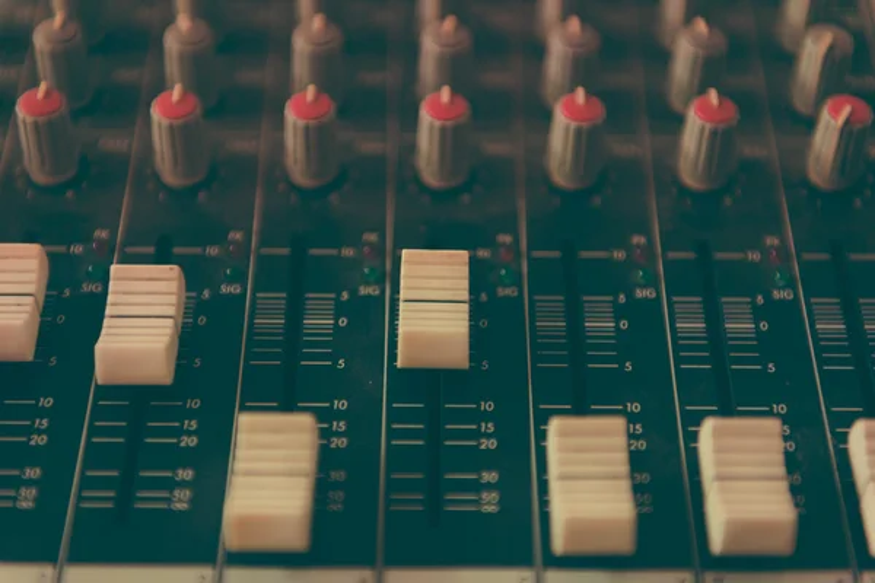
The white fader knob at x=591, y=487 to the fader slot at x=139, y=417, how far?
7.6 cm
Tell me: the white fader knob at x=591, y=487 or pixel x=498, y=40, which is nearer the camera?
the white fader knob at x=591, y=487
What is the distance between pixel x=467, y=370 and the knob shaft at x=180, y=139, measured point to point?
6.6 cm
